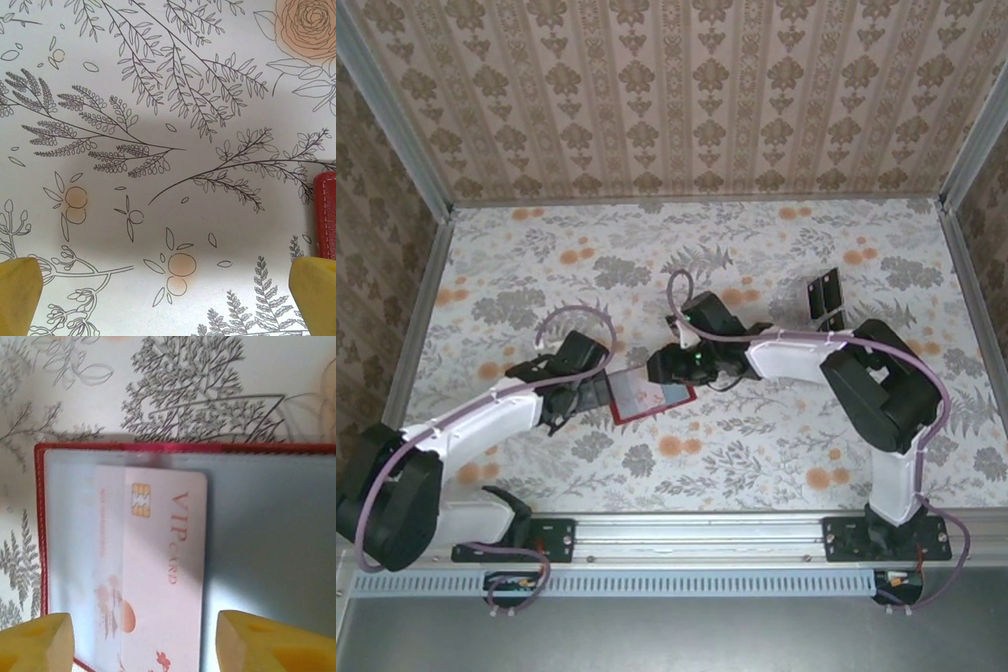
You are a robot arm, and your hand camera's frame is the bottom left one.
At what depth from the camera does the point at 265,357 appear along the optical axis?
0.10 m

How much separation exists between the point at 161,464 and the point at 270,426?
0.129 ft

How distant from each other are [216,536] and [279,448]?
3.4cm

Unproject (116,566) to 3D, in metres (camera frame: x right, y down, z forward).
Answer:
(-0.021, 0.026, 0.144)

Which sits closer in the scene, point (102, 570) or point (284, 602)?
point (284, 602)

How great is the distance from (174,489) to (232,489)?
0.79 inches

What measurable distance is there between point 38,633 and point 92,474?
0.08 metres

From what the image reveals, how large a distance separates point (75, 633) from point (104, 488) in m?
0.08

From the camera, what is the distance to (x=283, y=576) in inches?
4.20

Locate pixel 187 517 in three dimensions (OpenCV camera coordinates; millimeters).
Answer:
(6, 4, 120)

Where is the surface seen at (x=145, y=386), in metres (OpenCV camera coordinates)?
(-0.009, -0.044, 0.131)

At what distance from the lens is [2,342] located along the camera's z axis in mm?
189

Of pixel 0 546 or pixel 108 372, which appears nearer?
pixel 108 372

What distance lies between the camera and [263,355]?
10.3 cm

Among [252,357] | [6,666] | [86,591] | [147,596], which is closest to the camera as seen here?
[6,666]

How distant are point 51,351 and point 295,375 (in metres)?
0.12

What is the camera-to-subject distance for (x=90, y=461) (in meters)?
0.15

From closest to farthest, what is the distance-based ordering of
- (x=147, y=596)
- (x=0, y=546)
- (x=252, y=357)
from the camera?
(x=252, y=357)
(x=147, y=596)
(x=0, y=546)

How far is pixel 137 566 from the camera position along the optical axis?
0.450ft

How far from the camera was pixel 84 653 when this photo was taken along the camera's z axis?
0.17 meters

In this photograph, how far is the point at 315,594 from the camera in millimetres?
101

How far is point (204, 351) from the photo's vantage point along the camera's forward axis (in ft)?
0.37
